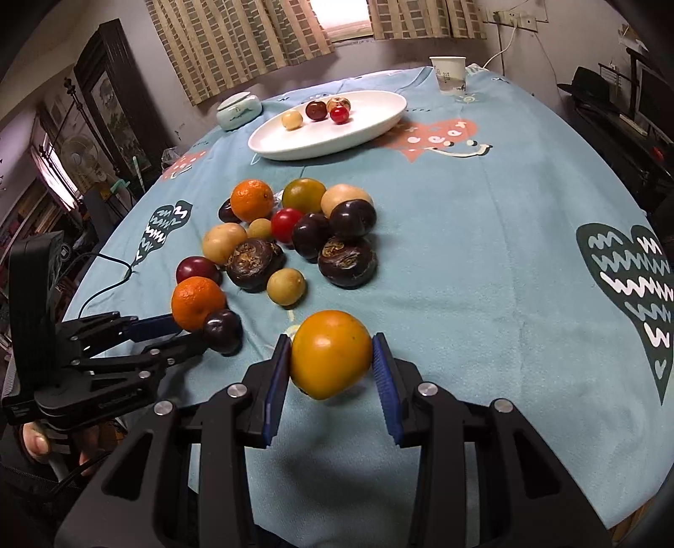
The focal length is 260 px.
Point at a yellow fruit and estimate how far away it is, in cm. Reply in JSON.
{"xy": [331, 354], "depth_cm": 10.4}
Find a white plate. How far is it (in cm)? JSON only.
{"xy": [375, 111], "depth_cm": 36.6}
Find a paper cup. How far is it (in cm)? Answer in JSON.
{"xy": [450, 69], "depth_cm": 32.8}
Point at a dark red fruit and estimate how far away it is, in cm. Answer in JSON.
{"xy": [190, 267], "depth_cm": 19.9}
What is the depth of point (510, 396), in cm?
10.1
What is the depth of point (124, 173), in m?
1.413
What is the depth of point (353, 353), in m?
0.106
